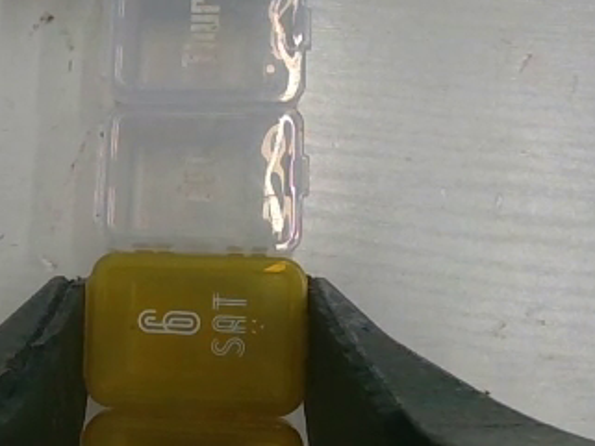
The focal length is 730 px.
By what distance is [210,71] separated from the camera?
139 mm

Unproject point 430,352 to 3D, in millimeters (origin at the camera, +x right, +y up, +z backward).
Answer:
(28, -27, -159)

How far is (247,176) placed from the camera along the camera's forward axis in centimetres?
13.7

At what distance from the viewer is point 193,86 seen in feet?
0.454

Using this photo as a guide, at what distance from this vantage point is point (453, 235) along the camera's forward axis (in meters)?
0.161

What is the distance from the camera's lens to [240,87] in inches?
5.46

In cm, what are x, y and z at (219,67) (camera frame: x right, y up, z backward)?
(-1.5, 3.0, -13.9)

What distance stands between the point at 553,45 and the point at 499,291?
0.182 ft

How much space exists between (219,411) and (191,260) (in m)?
0.028

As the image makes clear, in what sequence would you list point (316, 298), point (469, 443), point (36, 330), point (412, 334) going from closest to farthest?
1. point (469, 443)
2. point (36, 330)
3. point (316, 298)
4. point (412, 334)

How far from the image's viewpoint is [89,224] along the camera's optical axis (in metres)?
0.157

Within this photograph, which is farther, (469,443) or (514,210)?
(514,210)

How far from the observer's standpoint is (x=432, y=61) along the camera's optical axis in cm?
16.5

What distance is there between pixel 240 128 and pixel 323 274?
0.129ft

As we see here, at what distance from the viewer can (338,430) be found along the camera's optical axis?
0.107 m

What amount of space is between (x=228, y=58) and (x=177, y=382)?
6.2 centimetres

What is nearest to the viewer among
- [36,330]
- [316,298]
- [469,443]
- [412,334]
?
[469,443]

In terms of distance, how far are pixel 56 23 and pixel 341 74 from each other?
0.217ft

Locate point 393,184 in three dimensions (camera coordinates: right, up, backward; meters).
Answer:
(0.020, 0.009, -0.162)

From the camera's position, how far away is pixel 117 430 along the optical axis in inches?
5.12

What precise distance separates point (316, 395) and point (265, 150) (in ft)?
0.149

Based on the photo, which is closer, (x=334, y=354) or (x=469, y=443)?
(x=469, y=443)

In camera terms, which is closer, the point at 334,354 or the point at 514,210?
the point at 334,354
